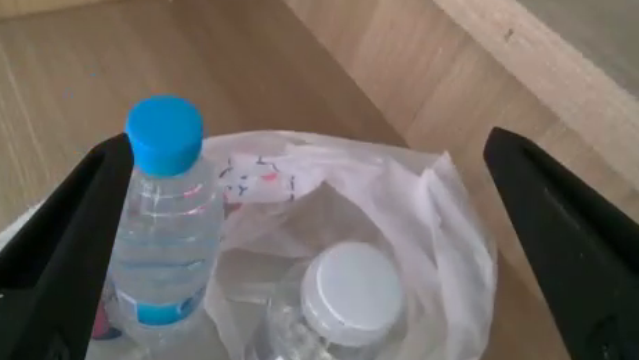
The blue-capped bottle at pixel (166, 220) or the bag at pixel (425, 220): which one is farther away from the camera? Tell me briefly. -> The bag.
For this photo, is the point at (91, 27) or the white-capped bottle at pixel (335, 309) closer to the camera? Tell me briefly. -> Looks like the white-capped bottle at pixel (335, 309).
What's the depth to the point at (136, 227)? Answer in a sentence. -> It's about 182 millimetres away.
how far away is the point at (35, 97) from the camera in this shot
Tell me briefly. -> Looks like 390 millimetres.
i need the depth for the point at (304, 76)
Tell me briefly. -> Close to 484 millimetres.
